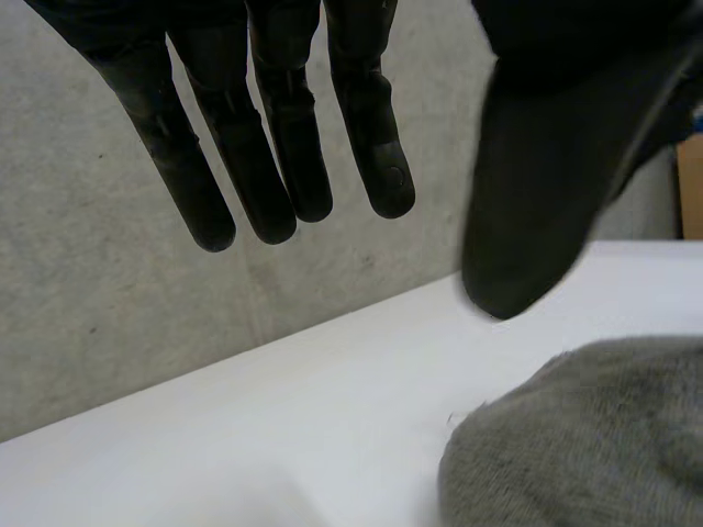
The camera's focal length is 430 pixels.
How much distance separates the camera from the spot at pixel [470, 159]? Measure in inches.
~33.3 in

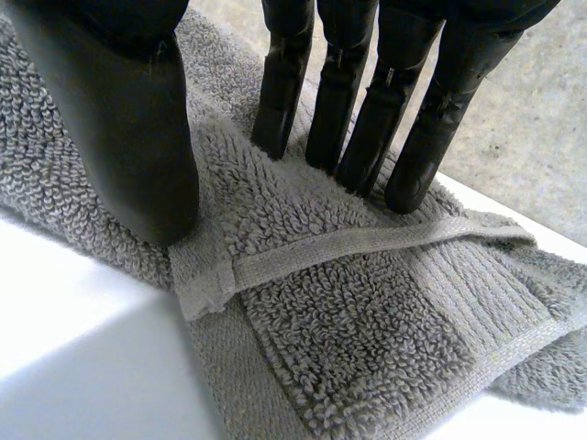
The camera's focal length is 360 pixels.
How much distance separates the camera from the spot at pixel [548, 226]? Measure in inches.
~22.7 in

